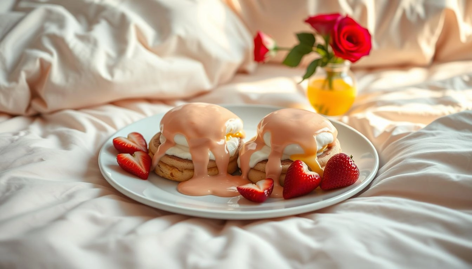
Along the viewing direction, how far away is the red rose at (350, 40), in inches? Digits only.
31.0
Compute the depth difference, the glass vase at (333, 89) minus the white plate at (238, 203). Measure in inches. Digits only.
8.4
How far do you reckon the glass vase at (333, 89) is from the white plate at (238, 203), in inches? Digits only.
10.8
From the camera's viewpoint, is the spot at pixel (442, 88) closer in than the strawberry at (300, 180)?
No.
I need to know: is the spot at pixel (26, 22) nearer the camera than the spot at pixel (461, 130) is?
No.
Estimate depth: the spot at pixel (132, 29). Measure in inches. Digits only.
32.1
